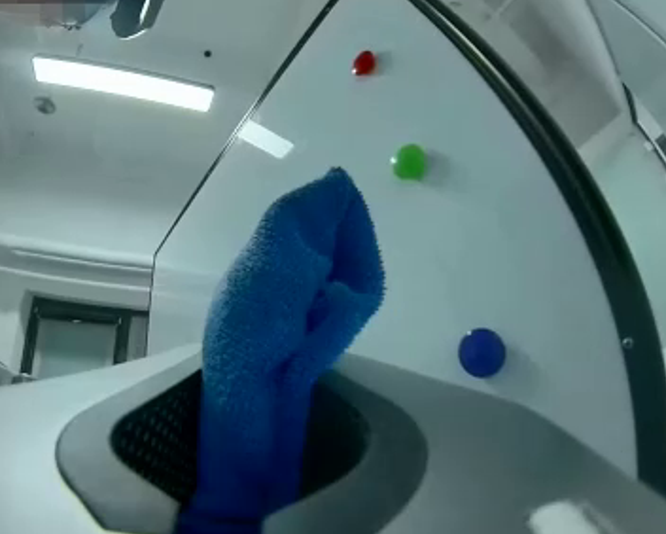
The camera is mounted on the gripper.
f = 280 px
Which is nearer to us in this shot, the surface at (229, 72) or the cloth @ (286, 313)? The cloth @ (286, 313) is closer to the camera.
